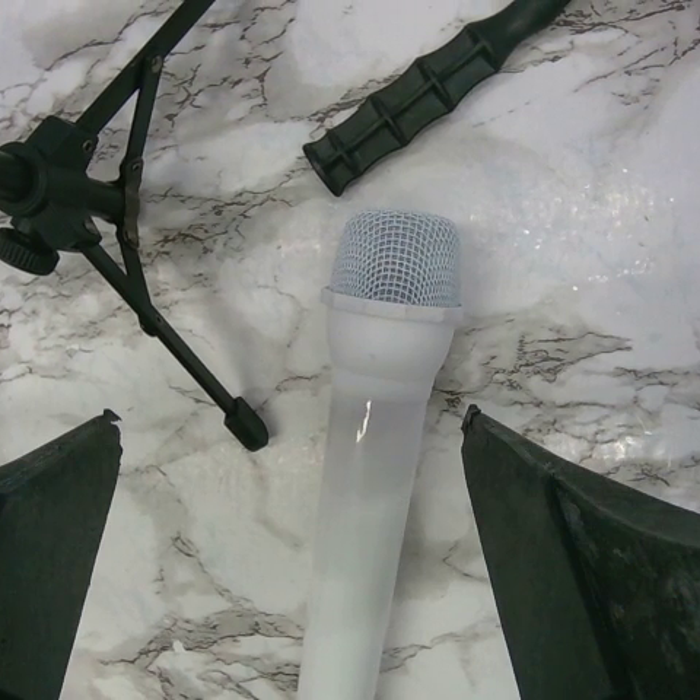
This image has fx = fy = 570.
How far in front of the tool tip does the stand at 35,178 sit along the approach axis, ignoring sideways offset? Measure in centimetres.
7.3
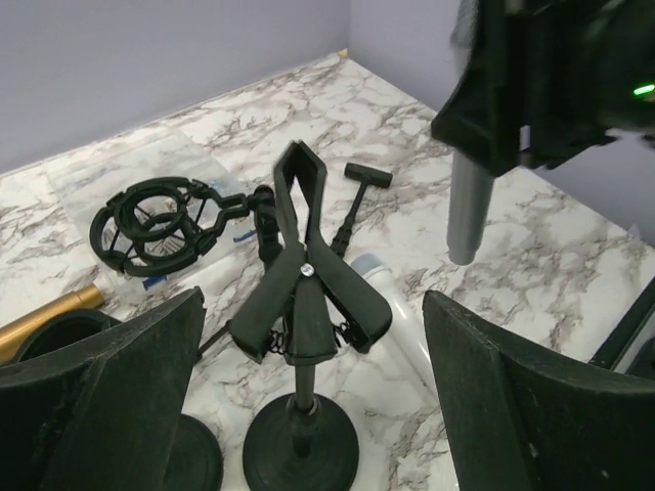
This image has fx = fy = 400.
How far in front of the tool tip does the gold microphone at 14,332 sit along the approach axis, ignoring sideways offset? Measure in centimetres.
11.2
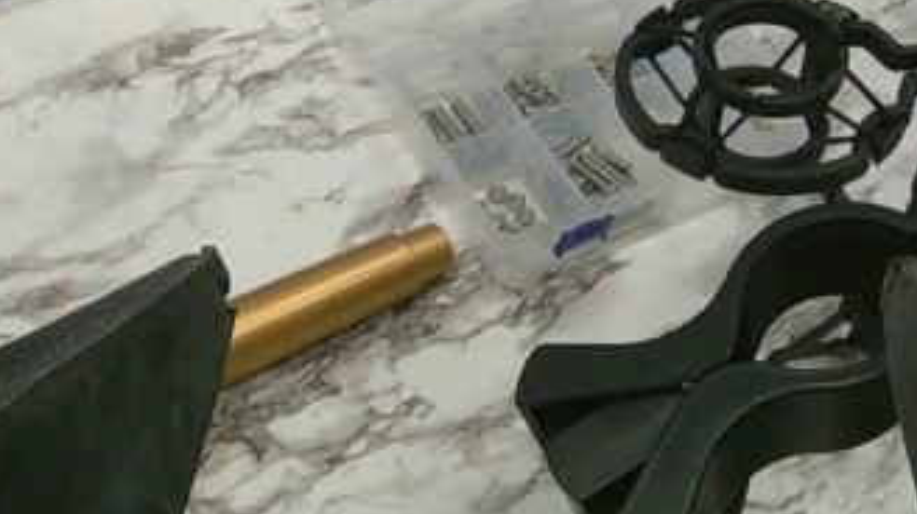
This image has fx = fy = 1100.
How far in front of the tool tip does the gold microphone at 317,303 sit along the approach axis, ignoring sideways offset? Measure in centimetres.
17.4
